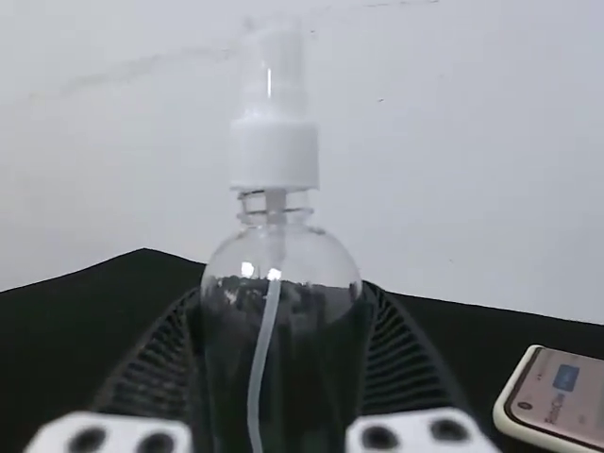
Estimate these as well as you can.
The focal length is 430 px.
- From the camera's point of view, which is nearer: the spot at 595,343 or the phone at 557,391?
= phone at 557,391
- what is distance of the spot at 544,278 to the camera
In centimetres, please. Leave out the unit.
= 29.0
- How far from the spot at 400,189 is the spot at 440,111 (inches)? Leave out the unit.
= 2.5
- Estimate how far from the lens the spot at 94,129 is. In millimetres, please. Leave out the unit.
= 529
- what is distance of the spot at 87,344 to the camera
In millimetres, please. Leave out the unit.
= 273
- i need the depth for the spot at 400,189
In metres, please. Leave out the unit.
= 0.341
